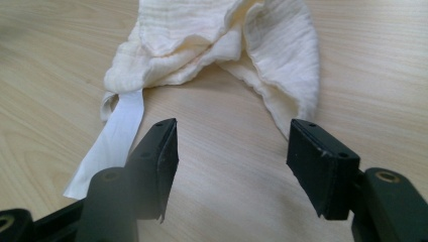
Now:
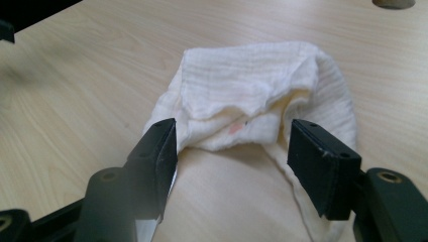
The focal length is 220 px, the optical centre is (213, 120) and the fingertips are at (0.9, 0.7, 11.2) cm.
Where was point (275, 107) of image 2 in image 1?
[235, 23]
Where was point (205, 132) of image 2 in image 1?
[168, 66]
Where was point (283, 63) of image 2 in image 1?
out of view
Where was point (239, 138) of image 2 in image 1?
[203, 61]
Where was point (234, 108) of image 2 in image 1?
[195, 37]
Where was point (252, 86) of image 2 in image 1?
[212, 19]
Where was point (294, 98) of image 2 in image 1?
[251, 6]
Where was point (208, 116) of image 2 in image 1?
[170, 50]
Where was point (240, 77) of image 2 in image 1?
[199, 13]
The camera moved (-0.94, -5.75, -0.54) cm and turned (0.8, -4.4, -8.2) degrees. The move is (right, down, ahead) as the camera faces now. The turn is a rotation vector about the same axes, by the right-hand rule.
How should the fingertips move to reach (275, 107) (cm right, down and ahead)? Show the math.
Match in image 1: (235, 23)
Lens distortion: small
With the camera's turn undone = (235, 23) rotated by (-0.8, 4.4, 8.2) degrees = (266, 31)
Disparity in y = 31 - 107 = -76 px
Pixels from centre = 31 - 120 = -89 px
Depth = (focal length * move down - pixels from centre * move ahead) / disparity = (220 * (-5.75) - (-89) * (-0.54)) / (-76) = (-1265 - 48.06) / (-76) = -1313.06 / (-76) = 17.3 cm
Right of the camera = (x - centre x) * depth / focal length = (275 - 213) * 17.3 / 220 = 4.9 cm
Down from the camera = (y - centre y) * depth / focal length = (107 - 120) * 17.3 / 220 = -1.0 cm
From the fingertips = (right, down, depth) - fingertips = (4.9, -1.0, 17.3) - (0.9, 0.7, 11.2) = (4.0, -1.7, 6.1) cm
Would the fingertips close on that exact spot? no
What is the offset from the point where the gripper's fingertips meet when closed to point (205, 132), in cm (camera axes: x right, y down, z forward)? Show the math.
Match in image 1: (168, 66)
Lens distortion: small
With the camera's turn undone = (168, 66) rotated by (-0.8, 4.4, 8.2) degrees = (193, 65)
Disparity in y = 65 - 132 = -67 px
Pixels from centre = 65 - 120 = -55 px
Depth = (focal length * move down - pixels from centre * move ahead) / disparity = (220 * (-5.75) - (-55) * (-0.54)) / (-67) = (-1265 - 29.7) / (-67) = -1294.7 / (-67) = 19.3 cm
Right of the camera = (x - centre x) * depth / focal length = (205 - 213) * 19.3 / 220 = -0.7 cm
Down from the camera = (y - centre y) * depth / focal length = (132 - 120) * 19.3 / 220 = 1.1 cm
From the fingertips = (right, down, depth) - fingertips = (-0.7, 1.1, 19.3) - (0.9, 0.7, 11.2) = (-1.6, 0.4, 8.1) cm
Would the fingertips close on that exact spot? no
